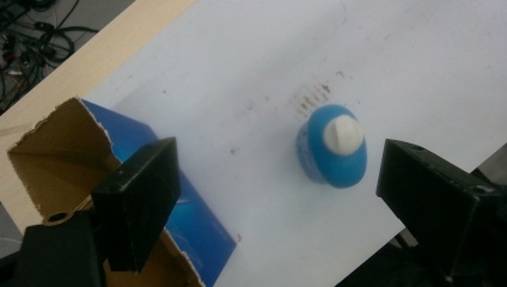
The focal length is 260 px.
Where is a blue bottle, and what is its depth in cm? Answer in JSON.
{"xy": [330, 140], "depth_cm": 22.0}
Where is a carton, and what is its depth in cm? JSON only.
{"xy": [69, 152], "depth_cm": 35.2}
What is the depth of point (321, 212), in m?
0.400
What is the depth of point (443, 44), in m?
0.406
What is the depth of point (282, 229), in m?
0.403
